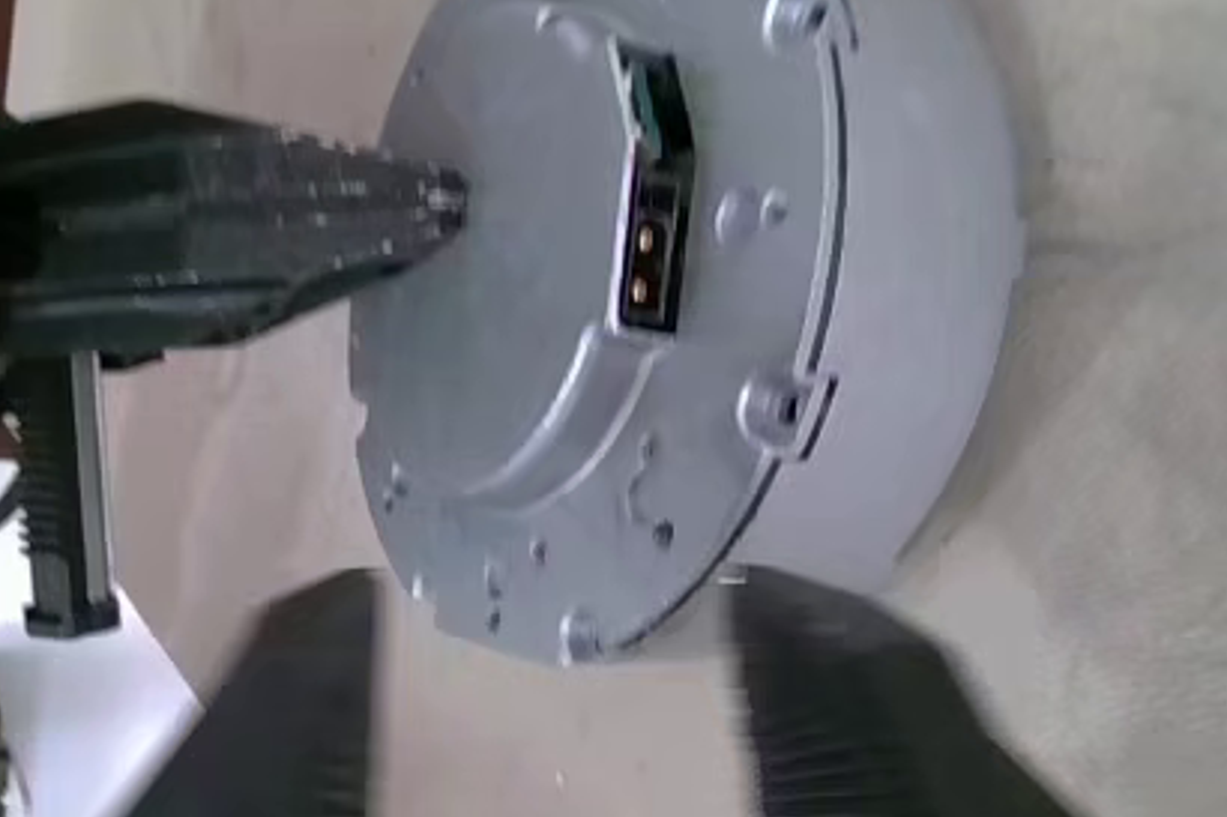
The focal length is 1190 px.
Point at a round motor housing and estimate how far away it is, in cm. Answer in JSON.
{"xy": [911, 225], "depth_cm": 10.8}
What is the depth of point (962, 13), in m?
0.119
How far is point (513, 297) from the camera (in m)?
0.133
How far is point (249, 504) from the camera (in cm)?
29.9
